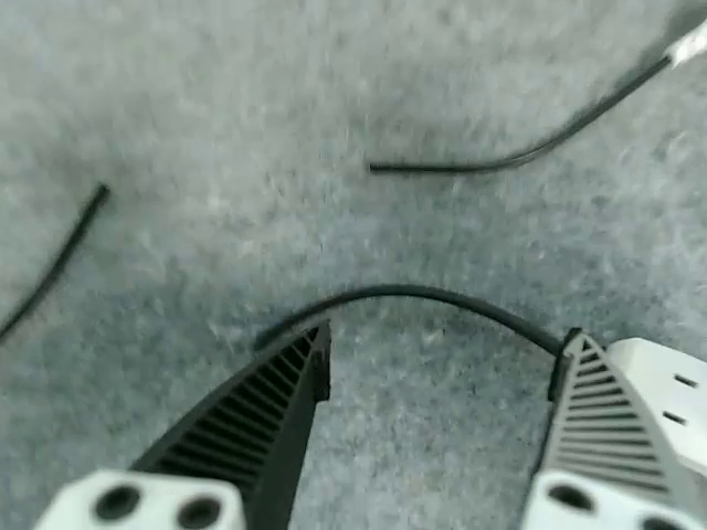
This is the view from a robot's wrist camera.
Identify the one closer to the camera: the spot at pixel (112, 256) or the spot at pixel (665, 469). the spot at pixel (665, 469)
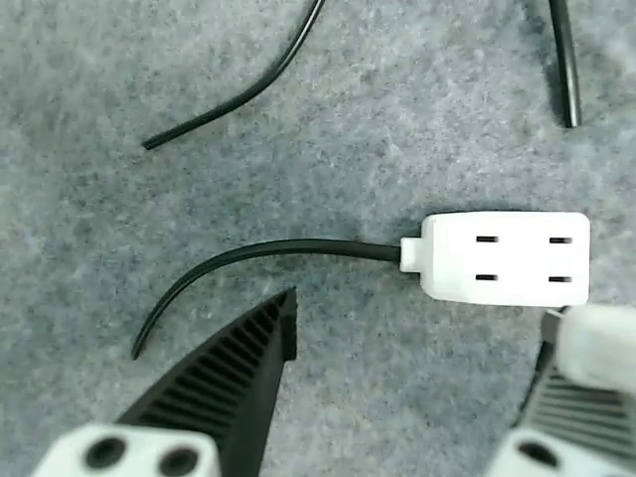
Identify the one closer to the camera: the spot at pixel (543, 457) or the spot at pixel (619, 73). the spot at pixel (543, 457)
